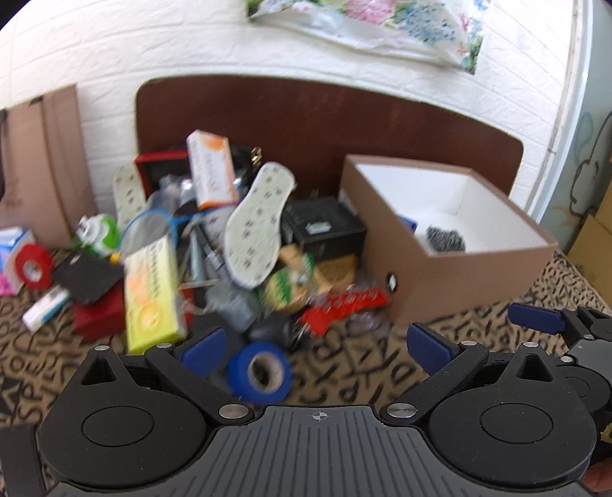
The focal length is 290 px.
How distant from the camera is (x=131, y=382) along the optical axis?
0.210 ft

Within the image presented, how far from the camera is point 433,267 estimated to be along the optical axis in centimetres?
28.1

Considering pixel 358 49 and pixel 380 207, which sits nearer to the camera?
pixel 380 207

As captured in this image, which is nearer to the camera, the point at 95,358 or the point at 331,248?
the point at 95,358

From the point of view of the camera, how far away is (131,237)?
13.09 inches

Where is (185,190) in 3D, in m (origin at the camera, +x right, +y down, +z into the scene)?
(-0.193, -0.101, 0.381)

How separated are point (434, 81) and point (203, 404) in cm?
62.9

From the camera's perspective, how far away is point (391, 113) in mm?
466

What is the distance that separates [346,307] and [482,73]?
604 millimetres

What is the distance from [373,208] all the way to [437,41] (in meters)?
0.36

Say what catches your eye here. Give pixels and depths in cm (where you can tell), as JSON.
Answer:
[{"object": "orange-white carton", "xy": [210, 172], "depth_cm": 36.7}, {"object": "yellow-green packet", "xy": [151, 291], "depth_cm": 26.7}, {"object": "red wrapper", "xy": [344, 306], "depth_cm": 34.2}, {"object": "red tape roll", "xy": [33, 264]}, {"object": "brown cardboard box", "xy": [459, 283], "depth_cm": 31.7}, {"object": "spotted insole", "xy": [256, 222], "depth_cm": 36.9}]

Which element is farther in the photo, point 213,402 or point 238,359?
point 238,359

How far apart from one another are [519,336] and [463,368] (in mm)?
384

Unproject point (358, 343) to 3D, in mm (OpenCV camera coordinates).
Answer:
(47, 95, 313)

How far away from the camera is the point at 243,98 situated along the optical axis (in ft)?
1.30

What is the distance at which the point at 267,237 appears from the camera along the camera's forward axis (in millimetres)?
367

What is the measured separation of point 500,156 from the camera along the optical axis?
56.7 cm

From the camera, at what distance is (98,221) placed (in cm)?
30.9
